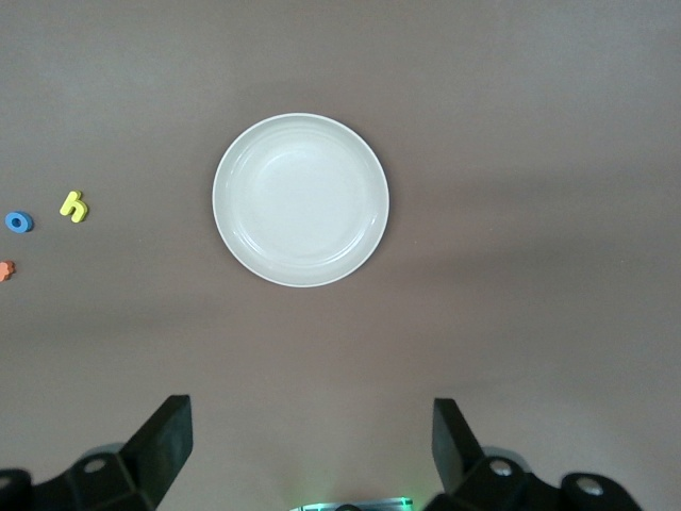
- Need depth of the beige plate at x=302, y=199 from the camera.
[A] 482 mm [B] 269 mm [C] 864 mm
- [A] 482 mm
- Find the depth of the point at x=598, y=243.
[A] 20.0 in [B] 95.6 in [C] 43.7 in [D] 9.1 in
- [A] 20.0 in
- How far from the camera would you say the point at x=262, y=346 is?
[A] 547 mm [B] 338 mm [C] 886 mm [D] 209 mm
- [A] 547 mm
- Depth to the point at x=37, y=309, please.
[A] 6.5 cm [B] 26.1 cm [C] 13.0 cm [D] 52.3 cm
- [D] 52.3 cm
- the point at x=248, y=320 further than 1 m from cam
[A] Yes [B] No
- [B] No
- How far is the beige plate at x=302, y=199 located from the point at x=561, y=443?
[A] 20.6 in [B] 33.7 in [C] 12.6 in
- [A] 20.6 in
